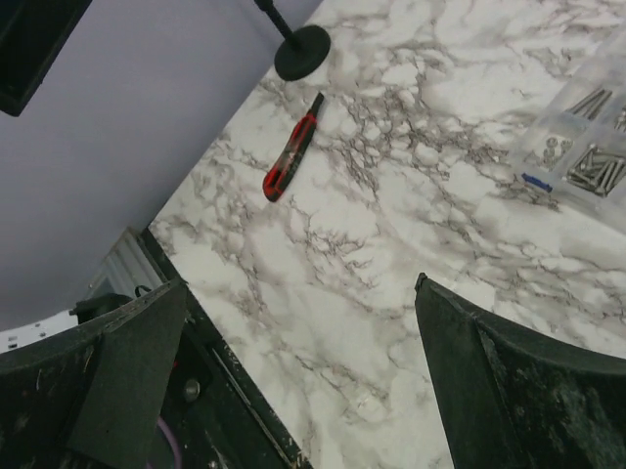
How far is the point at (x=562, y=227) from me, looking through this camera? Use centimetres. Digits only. 37.7
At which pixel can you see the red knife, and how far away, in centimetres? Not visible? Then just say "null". (x=291, y=147), 58.3cm
